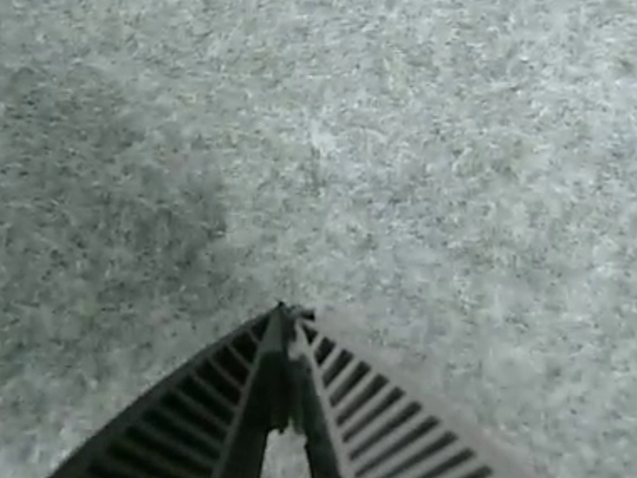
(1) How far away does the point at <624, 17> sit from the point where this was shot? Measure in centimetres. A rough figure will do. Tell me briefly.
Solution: Looks like 21 cm.
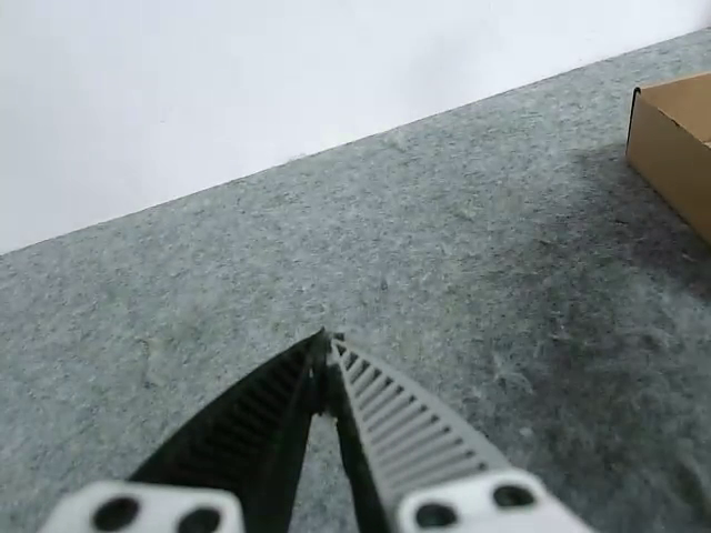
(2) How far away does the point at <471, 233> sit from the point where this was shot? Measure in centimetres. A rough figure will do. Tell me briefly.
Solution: Looks like 32 cm.
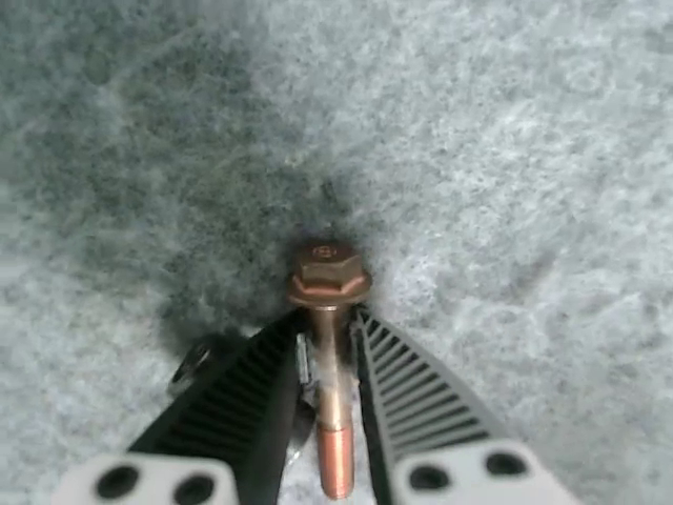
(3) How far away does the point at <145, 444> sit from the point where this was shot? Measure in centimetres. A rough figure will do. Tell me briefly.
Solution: Looks like 8 cm.
